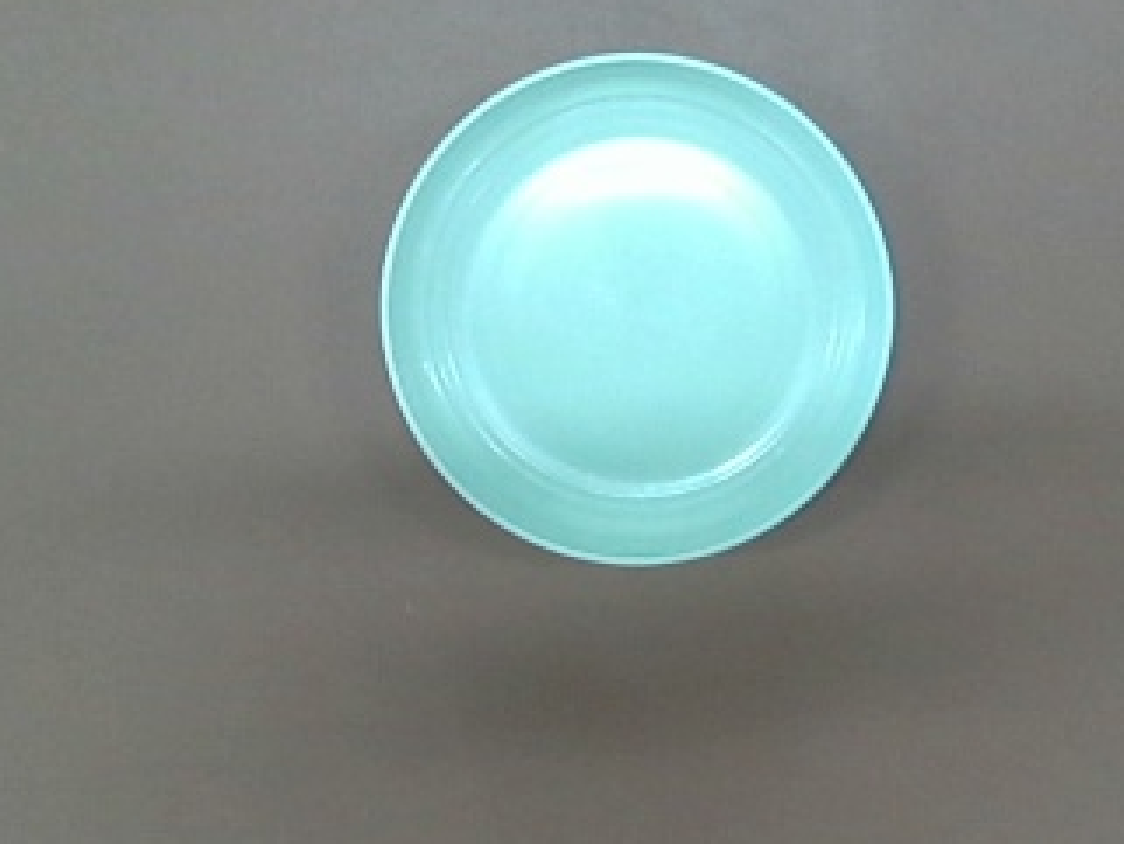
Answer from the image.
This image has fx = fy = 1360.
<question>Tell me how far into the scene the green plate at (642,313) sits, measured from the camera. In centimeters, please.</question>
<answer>Around 54.1 cm.</answer>
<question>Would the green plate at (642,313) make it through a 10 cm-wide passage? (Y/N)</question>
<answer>N.</answer>
